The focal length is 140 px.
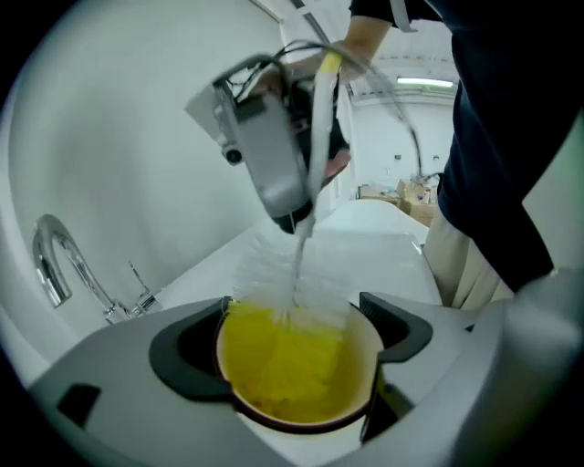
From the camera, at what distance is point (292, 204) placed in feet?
0.229

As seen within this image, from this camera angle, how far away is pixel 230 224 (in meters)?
0.507

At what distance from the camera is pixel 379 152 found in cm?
271.1

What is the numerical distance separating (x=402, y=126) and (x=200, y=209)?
4241 millimetres

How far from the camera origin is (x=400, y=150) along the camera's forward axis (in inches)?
100.10

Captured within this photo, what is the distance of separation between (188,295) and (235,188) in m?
0.414

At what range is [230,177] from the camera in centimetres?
48.9

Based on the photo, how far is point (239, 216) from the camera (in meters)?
0.543

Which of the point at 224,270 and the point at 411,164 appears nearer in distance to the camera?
the point at 224,270

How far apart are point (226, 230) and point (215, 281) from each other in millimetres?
239

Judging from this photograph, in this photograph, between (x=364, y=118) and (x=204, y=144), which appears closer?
(x=204, y=144)

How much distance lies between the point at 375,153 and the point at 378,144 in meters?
0.236

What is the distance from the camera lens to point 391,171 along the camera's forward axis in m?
2.791

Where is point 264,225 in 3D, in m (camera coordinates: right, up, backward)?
(-0.114, 0.022, -0.519)

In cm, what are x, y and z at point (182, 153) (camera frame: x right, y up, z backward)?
(-34.6, 24.4, -32.7)

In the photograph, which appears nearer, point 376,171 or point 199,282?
point 199,282

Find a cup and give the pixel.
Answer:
[295,372]

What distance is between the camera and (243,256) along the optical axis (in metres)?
0.382
